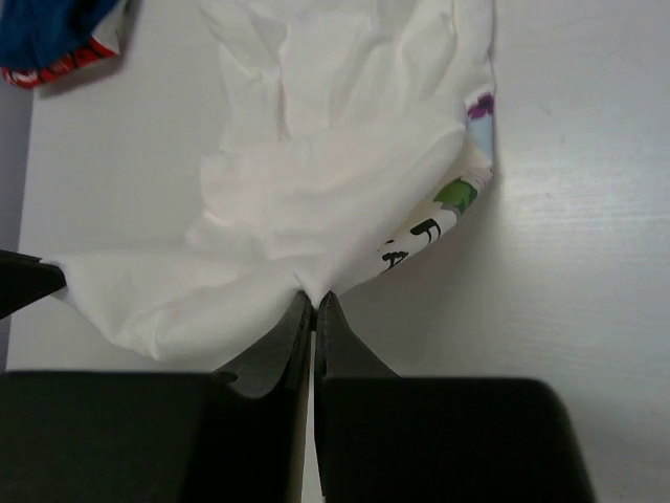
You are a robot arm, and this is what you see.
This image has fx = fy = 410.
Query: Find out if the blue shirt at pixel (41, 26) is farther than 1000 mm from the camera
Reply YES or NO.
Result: NO
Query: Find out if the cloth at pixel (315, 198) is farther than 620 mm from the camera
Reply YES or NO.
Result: NO
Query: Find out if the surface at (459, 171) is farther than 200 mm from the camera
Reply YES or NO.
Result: YES
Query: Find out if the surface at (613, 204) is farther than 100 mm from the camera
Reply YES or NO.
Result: YES
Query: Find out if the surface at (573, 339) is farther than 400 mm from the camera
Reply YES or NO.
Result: NO
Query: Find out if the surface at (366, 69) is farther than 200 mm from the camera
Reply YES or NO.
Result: YES
